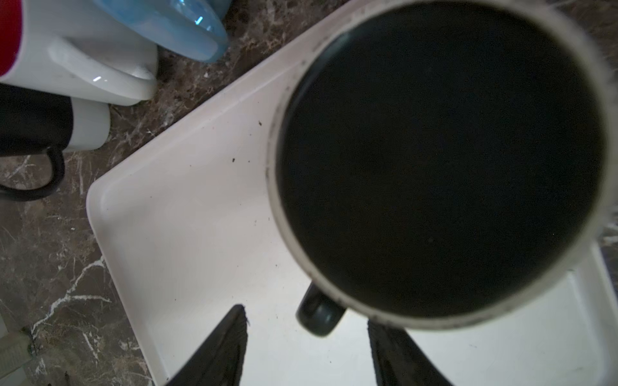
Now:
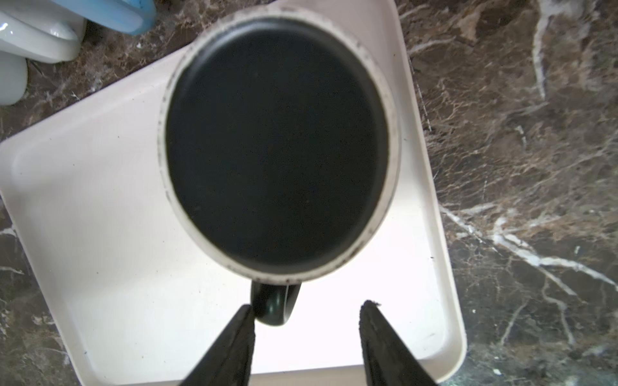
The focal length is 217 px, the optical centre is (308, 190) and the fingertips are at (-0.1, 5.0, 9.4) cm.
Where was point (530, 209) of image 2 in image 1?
out of view
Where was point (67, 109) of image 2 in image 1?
[145, 145]
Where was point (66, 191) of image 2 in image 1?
[145, 222]
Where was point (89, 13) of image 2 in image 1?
[176, 46]
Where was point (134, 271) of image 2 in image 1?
[210, 297]
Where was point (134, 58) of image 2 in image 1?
[201, 87]
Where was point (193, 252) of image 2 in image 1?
[270, 276]
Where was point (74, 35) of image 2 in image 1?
[151, 75]
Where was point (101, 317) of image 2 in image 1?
[180, 342]
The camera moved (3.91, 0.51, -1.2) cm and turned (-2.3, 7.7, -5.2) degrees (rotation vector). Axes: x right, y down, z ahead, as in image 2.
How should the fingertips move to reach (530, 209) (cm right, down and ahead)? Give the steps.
In image 1: out of view, so can't triangulate
Depth: about 14.2 cm
Right of the camera: about 14.7 cm
Down from the camera: about 1.1 cm
From the fingertips = (right, down, depth) - fingertips = (14.7, 1.1, 14.2) - (-0.1, 5.0, 9.4) = (14.8, -3.9, 4.8) cm
Would closing now pinch that exact spot? no
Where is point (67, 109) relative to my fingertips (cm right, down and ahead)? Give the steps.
In image 1: (145, 145)
Lens distortion: small
With the camera's turn undone = (145, 145) rotated by (2.3, -7.7, 5.2) degrees = (98, 112)
Shift in x = 98 - 67 = 31 px
Pixels from centre = 98 - 308 = -210 px
Depth = (focal length * move right - pixels from centre * move ahead) / shift = (217 * 3.91 - (-210) * (-1.2)) / 31 = (848.47 - 252) / 31 = 596.47 / 31 = 19.2 cm
Right of the camera: about -21.6 cm
Down from the camera: about -6.8 cm
From the fingertips = (right, down, depth) - fingertips = (-21.6, -6.8, 19.2) - (-0.1, 5.0, 9.4) = (-21.5, -11.8, 9.8) cm
Would closing now pinch that exact spot? no
